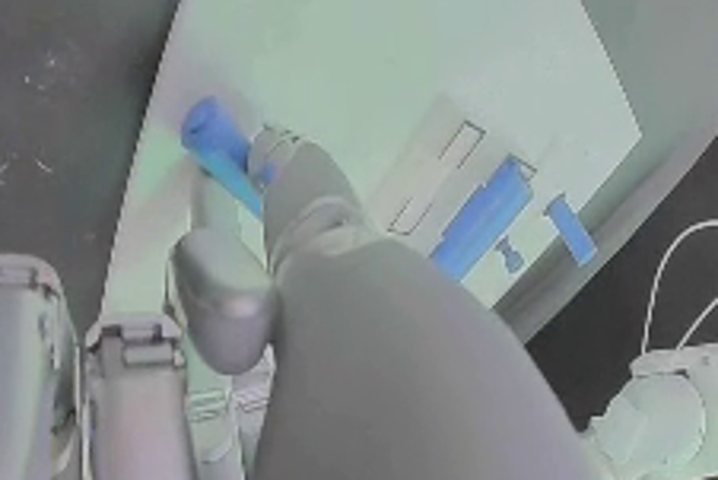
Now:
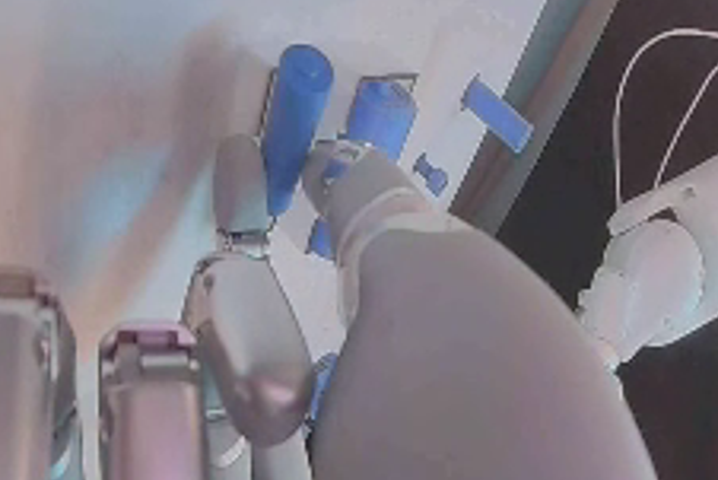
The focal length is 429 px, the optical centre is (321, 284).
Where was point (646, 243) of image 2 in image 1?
[660, 391]
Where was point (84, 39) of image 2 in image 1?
[383, 35]
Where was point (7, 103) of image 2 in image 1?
[328, 44]
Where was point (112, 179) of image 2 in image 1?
[347, 135]
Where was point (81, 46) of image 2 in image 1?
[379, 38]
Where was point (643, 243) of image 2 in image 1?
[657, 390]
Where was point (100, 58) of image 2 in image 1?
[383, 52]
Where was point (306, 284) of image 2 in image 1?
hidden
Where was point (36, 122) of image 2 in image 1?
[334, 68]
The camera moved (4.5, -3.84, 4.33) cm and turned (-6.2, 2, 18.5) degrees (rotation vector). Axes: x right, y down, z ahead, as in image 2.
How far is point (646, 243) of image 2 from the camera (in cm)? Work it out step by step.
Same point in image 1: (660, 391)
Lens distortion: too large to triangulate
Depth ≈ 32.2 cm
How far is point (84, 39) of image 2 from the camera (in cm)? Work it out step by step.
Same point in image 1: (383, 35)
Lens distortion: too large to triangulate
Depth ≈ 8.2 cm
